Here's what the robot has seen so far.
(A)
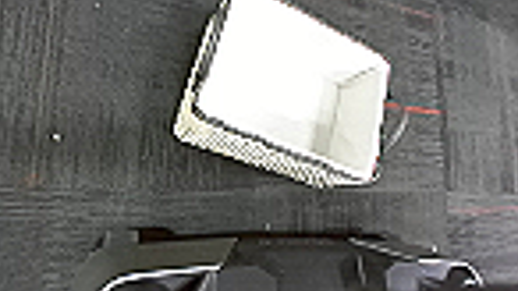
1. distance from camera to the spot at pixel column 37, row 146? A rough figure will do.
about 0.55 m
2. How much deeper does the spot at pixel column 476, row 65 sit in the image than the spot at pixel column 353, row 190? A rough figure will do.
about 0.29 m
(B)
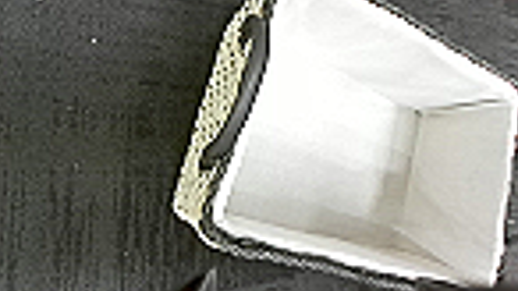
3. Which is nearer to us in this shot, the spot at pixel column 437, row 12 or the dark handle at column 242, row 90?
the dark handle at column 242, row 90
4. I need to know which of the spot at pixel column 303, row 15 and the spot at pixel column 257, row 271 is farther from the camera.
the spot at pixel column 257, row 271
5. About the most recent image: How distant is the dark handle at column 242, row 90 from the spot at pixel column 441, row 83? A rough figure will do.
about 0.34 m
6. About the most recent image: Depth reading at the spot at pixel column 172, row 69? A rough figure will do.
about 0.42 m
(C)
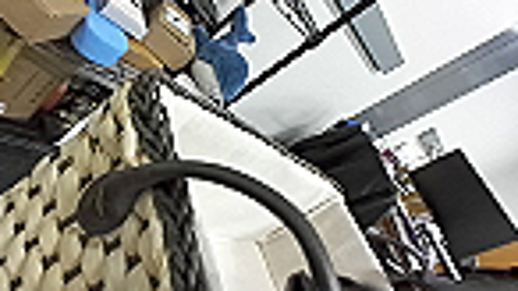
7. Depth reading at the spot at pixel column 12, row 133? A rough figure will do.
about 0.90 m
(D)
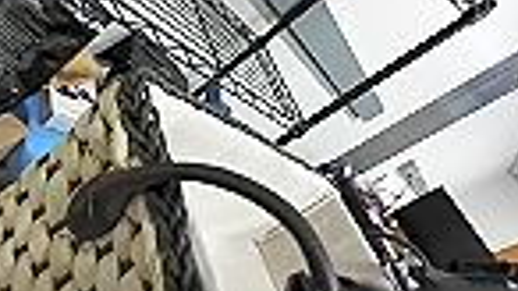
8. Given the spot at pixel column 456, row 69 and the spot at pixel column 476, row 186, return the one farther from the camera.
the spot at pixel column 476, row 186
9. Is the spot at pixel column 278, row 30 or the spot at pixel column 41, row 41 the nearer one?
the spot at pixel column 41, row 41
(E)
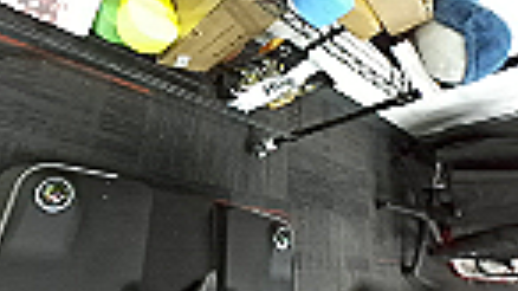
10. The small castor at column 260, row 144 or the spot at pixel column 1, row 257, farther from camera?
the small castor at column 260, row 144
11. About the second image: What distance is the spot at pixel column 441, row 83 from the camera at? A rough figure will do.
about 0.44 m
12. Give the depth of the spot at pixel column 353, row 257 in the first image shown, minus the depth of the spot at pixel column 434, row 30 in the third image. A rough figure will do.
-1.00 m
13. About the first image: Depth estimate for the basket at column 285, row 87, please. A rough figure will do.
about 0.77 m
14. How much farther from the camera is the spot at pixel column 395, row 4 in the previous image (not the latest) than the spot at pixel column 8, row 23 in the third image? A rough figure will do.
0.46 m
